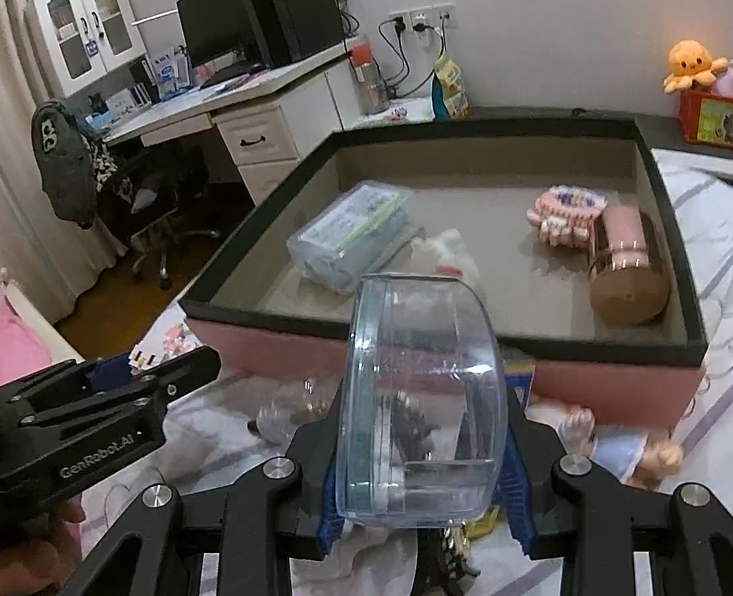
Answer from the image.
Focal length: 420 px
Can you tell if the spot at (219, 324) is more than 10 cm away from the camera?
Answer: yes
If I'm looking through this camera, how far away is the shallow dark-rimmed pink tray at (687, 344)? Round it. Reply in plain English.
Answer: Approximately 12 cm.
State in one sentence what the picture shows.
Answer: The picture shows a gripper holding a transparent plastic container beside an open box in a room with a desk.
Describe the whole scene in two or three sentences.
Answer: A black gripper holds a clear plastic container in front of an open box with a dark rim and pink outside, which has a few items in it. The box rests on a white striped cloth with other small objects scattered around it. Behind it are a white desk with a monitor, a chair with a backpack hung on it, and an orange octopus-shaped plush toy.
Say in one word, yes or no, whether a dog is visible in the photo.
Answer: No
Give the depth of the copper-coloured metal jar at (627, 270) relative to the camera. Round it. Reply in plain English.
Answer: Its depth is about 17 cm.
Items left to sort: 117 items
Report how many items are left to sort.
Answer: There are 117 items left to sort.
